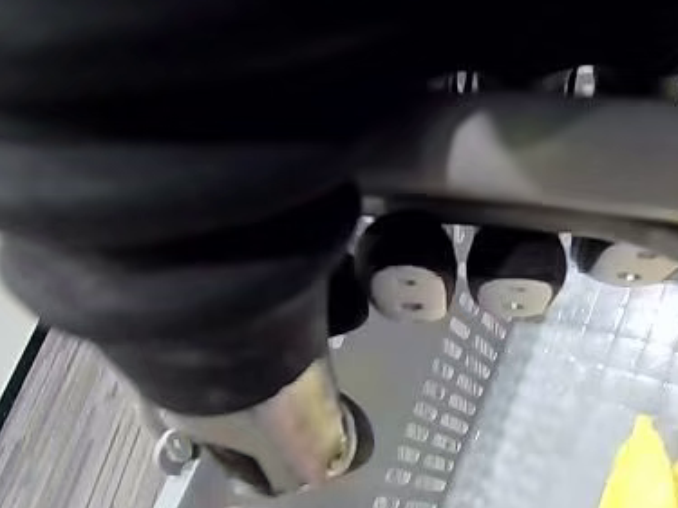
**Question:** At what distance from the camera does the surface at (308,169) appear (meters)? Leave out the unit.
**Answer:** 0.061

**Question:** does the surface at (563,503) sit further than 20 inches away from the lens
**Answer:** no

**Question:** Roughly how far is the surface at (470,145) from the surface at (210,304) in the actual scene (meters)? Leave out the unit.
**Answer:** 0.038

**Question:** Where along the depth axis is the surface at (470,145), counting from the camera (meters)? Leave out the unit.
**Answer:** 0.071

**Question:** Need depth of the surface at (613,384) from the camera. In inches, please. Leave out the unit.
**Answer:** 11.8

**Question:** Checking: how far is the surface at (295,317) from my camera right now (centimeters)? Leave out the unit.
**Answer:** 7.0

